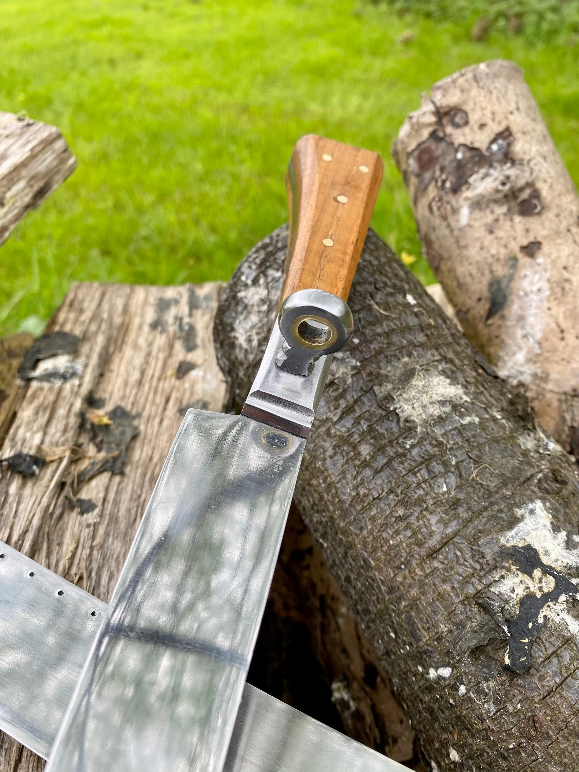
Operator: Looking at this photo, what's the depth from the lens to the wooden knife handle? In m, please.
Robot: 0.439 m.
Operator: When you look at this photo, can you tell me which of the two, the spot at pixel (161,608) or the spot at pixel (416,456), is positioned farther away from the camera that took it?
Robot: The spot at pixel (416,456).
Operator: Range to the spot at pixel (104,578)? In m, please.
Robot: 0.477 m.
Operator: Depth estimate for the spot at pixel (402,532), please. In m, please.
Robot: 0.407 m.
